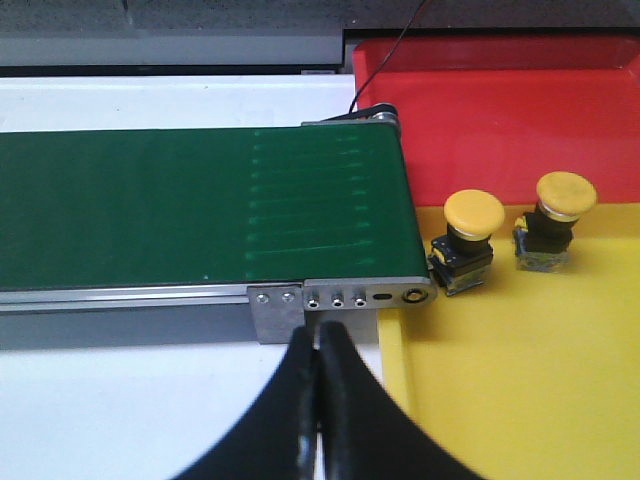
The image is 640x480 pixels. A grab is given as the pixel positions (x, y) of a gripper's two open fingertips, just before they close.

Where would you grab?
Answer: [[510, 202], [597, 237]]

